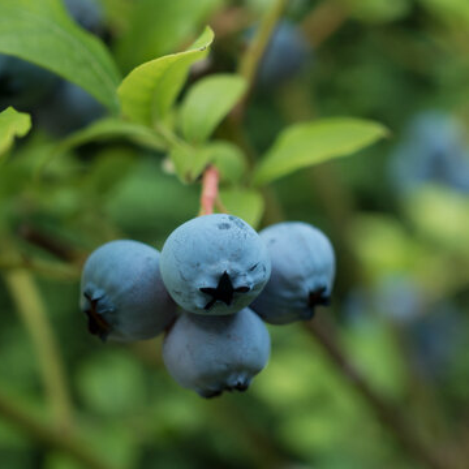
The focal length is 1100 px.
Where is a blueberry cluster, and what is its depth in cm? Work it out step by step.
Pixel: (210, 295)
Edge pixels: (82, 310), (332, 276)
Apparent size = √((332 − 82)² + (310 − 276)²) = 252 px
Real size ≈ 3.3 cm
Distance from the camera = focal length × real size ÷ apparent size = 1100 × 3.3 ÷ 252 = 14.4 cm
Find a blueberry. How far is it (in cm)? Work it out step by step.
Pixel: (216, 351)
Edge pixels: (163, 358), (270, 344)
Apparent size = √((270 − 163)² + (358 − 344)²) = 108 px
Real size ≈ 1.4 cm
Distance from the camera = focal length × real size ÷ apparent size = 1100 × 1.4 ÷ 108 = 14.3 cm
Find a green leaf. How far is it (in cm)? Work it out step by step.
Pixel: (315, 145)
Edge pixels: (257, 168), (379, 124)
Apparent size = √((379 − 257)² + (168 − 124)²) = 130 px
Real size ≈ 1.9 cm
Distance from the camera = focal length × real size ÷ apparent size = 1100 × 1.9 ÷ 130 = 16.1 cm
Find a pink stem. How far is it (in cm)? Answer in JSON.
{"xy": [209, 190], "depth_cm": 14.9}
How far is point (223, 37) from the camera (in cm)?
20.7
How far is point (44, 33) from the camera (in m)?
0.150
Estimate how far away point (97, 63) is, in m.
0.154
